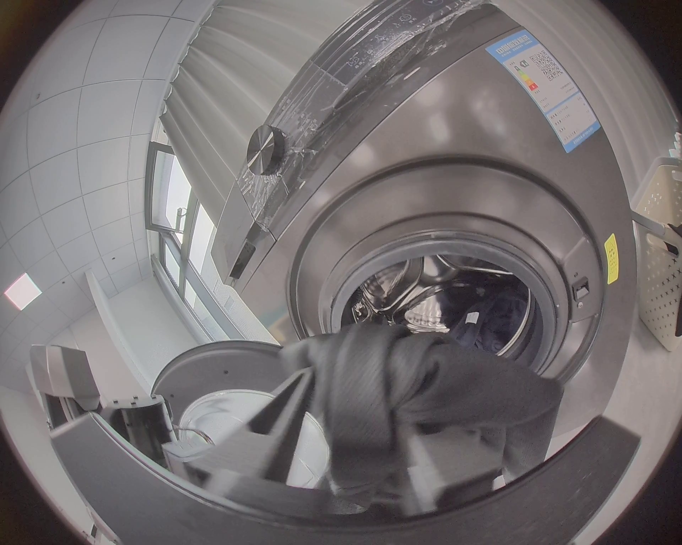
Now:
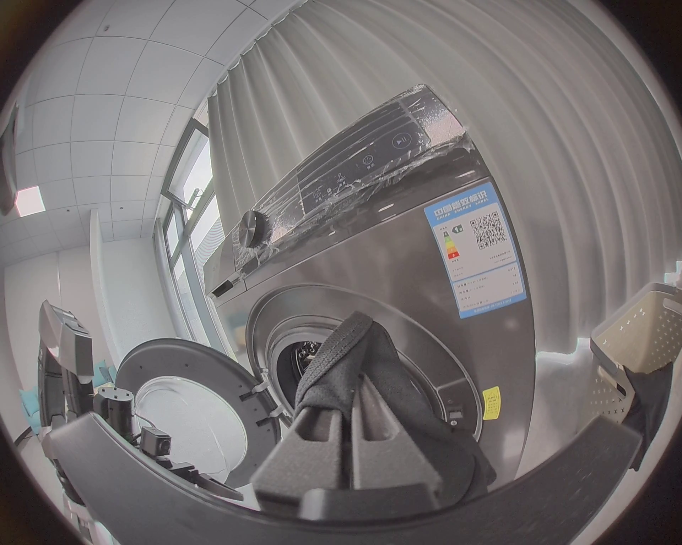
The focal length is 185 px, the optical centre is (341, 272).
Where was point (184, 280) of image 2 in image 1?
[199, 305]
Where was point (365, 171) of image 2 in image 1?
[408, 25]
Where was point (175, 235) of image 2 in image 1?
[174, 264]
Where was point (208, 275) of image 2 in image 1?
[219, 261]
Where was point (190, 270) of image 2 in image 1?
[202, 292]
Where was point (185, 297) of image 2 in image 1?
[205, 319]
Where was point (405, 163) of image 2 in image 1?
[448, 13]
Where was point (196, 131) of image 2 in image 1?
[159, 153]
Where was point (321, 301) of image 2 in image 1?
[395, 196]
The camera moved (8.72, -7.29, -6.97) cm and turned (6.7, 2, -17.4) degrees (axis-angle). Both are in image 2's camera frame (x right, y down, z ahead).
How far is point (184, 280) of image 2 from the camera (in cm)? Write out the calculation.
In image 1: (199, 305)
Lens distortion: too large to triangulate
Depth by eye ≈ 247.7 cm
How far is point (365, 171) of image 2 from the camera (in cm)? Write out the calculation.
In image 1: (408, 25)
Lens distortion: too large to triangulate
Depth by eye ≈ 16.2 cm
